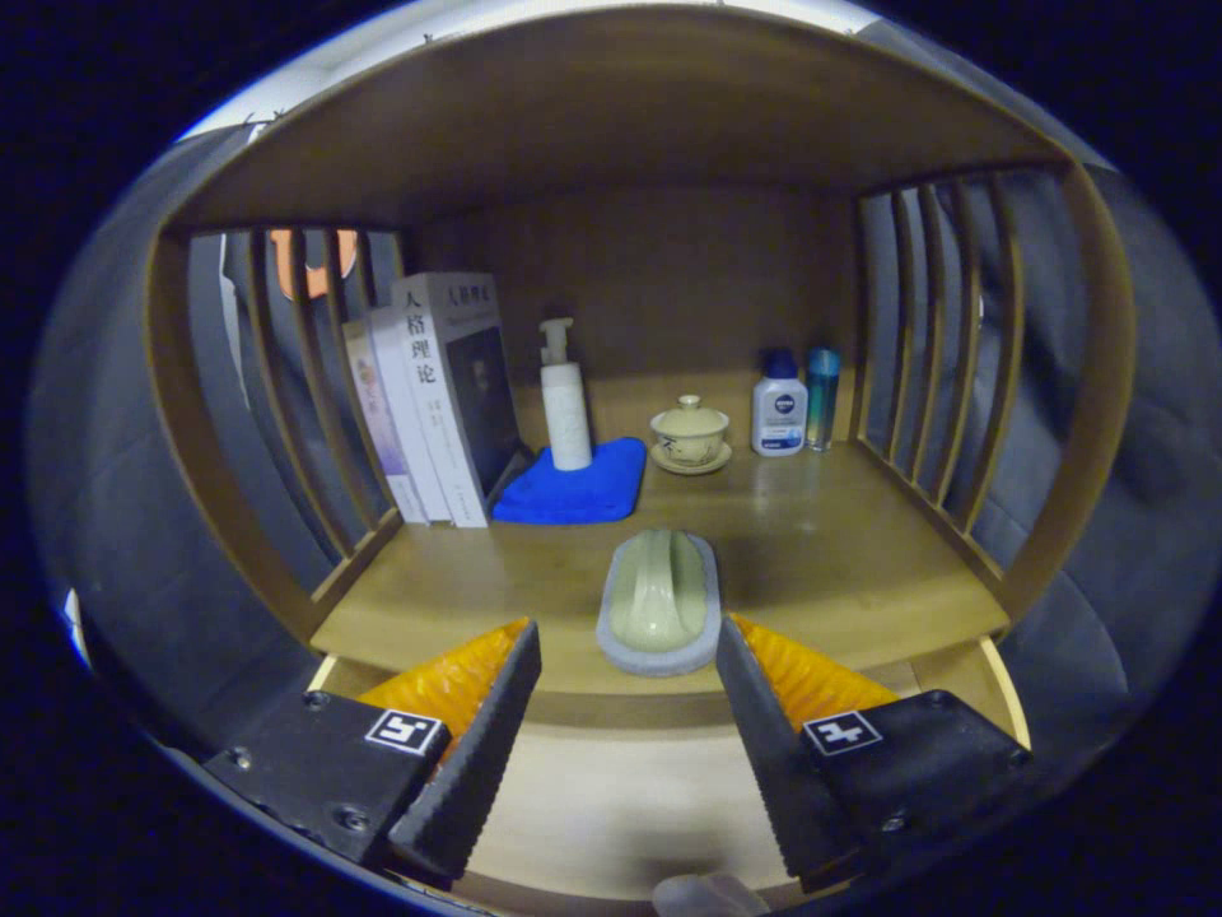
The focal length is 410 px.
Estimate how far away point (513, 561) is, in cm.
30.8
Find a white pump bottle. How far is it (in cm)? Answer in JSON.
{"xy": [560, 373], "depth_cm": 40.7}
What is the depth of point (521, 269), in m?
0.39
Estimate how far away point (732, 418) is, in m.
0.46
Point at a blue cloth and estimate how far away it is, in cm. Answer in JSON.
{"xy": [550, 498], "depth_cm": 37.1}
